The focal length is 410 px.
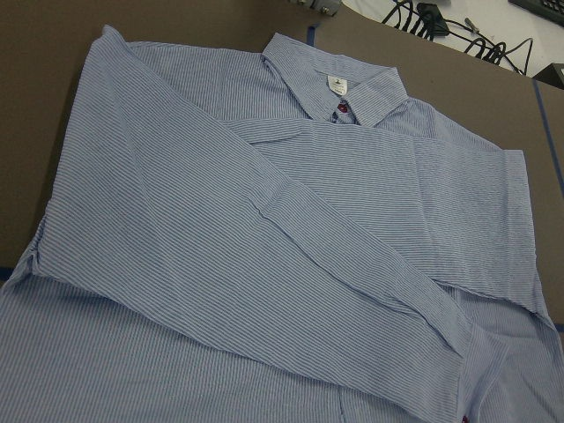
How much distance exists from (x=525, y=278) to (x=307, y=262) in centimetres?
27.4

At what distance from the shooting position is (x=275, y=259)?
1.231ft

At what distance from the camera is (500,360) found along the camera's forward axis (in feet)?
1.370

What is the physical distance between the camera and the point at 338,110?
1.554ft

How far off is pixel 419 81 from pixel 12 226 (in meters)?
0.497

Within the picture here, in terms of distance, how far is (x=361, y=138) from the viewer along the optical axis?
1.535ft

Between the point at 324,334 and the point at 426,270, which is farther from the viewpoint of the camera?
the point at 426,270

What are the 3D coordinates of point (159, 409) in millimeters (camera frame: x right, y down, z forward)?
(-90, 142, 298)

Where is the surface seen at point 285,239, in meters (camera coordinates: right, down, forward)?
(0.003, 0.024, 0.388)

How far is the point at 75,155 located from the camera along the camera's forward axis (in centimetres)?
34.1

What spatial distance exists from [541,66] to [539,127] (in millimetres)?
399

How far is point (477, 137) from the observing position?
0.555 metres

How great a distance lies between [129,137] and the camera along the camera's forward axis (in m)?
0.370

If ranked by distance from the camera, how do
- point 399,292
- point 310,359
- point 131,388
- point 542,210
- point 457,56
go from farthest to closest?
point 457,56 → point 542,210 → point 399,292 → point 310,359 → point 131,388

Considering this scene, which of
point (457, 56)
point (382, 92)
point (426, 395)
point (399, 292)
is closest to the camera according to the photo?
point (426, 395)

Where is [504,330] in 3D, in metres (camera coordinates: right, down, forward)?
(0.241, 0.126, 0.445)

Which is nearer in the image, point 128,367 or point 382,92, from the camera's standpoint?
point 128,367

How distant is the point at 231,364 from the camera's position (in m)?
0.329

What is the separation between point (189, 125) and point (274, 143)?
88 millimetres

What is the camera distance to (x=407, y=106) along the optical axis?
52.3 centimetres

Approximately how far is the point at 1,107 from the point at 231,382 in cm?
29.4

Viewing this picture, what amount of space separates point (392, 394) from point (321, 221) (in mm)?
170
